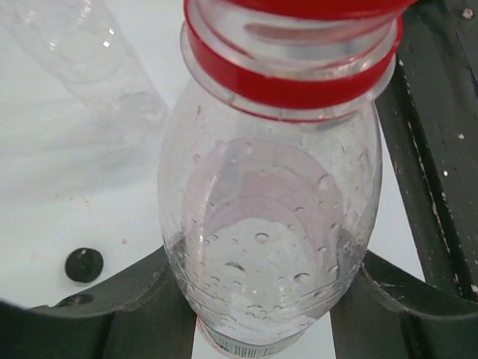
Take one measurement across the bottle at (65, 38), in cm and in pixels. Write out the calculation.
True size ≈ 5.9 cm
Edge pixels: (37, 61), (105, 6)
Size in the image = √((105 - 37)² + (61 - 6)²) = 87 px
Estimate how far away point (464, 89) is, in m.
0.34
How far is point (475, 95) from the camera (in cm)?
34.0
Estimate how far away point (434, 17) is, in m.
0.37
